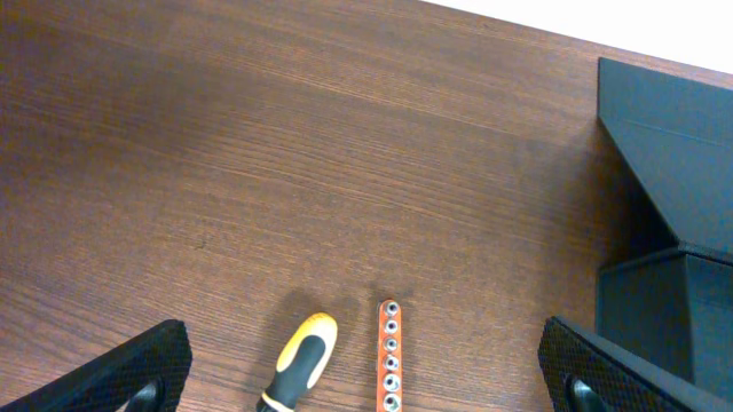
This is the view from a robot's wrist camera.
(1) Tell me if the spot at (391, 243) is beyond 20 centimeters from the camera. Reply YES or NO.
Solution: YES
(2) Guess how far the spot at (584, 302) is from the lens. Measure in centimeters.
Solution: about 30.7 centimeters
(3) depth of the spot at (478, 347)
Measure in centimeters.
Solution: about 28.6 centimeters
(4) Please tell me the depth of the spot at (165, 219) as seen from the camera. Measure in centimeters.
Solution: about 30.0 centimeters
(5) Could you estimate how far the spot at (299, 244) is from the camera? Measure in centimeters.
Solution: about 30.3 centimeters
(6) The spot at (391, 243) from the spot at (299, 244), distance? Measure in centimeters.
Solution: about 7.5 centimeters
(7) Range to the spot at (495, 253)? Measure in centimeters.
Solution: about 31.5 centimeters
